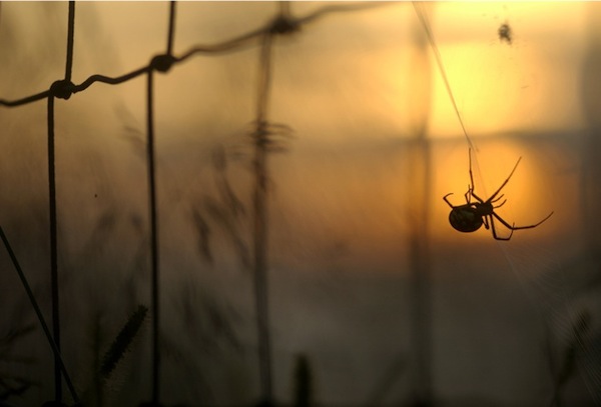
To pick up the spider, how wide is it across? Answer: approximately 3.8 centimetres
Checking: how far is the spider from my camera right now? Answer: approximately 45.1 centimetres
